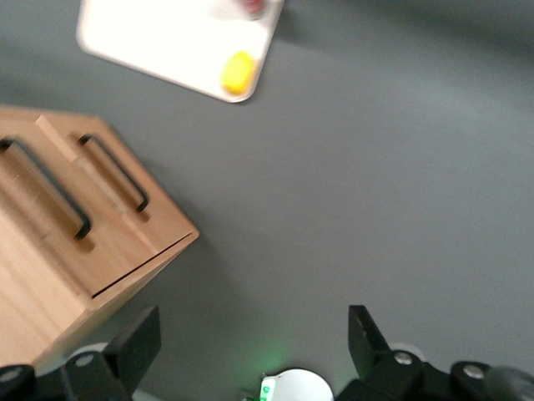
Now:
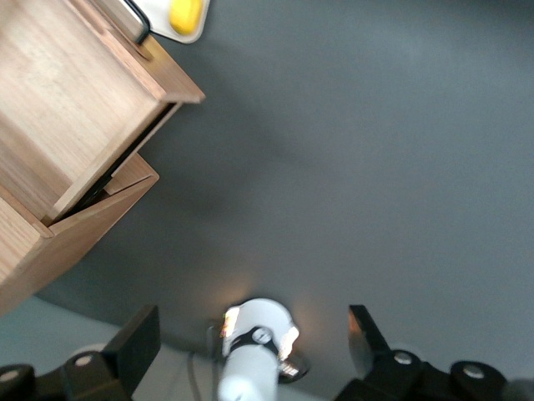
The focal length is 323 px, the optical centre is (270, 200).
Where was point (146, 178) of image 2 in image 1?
[186, 236]
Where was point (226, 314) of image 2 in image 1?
[262, 384]
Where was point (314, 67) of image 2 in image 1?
[366, 127]
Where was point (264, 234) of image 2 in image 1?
[307, 298]
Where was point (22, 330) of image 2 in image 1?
hidden
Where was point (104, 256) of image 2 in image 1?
[134, 313]
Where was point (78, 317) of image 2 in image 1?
hidden
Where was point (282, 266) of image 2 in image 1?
[325, 334]
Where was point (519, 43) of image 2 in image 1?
out of view
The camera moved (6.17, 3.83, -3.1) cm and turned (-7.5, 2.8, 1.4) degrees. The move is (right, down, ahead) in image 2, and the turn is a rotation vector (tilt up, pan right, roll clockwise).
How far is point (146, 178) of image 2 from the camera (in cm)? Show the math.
Match in image 1: (186, 236)
Lens distortion: small
Without the rotation = (186, 236) rotated by (7.5, -2.8, -1.4) degrees = (170, 196)
Parallax in x = 170 - 146 = 24 px
Pixels from centre = 170 - 270 = -100 px
Depth = (focal length * move right - pixels from centre * move ahead) / parallax = (323 * 6.17 - (-100) * (-3.1)) / 24 = (1992.91 - 310) / 24 = 1682.91 / 24 = 70.1 cm
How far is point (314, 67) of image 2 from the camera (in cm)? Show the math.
Match in image 1: (366, 127)
Lens distortion: small
Without the rotation = (366, 127) rotated by (7.5, -2.8, -1.4) degrees = (350, 80)
Parallax in x = 350 - 314 = 36 px
Pixels from centre = 350 - 270 = 80 px
Depth = (focal length * move right - pixels from centre * move ahead) / parallax = (323 * 6.17 - 80 * (-3.1)) / 36 = (1992.91 - (-248)) / 36 = 2240.91 / 36 = 62.2 cm
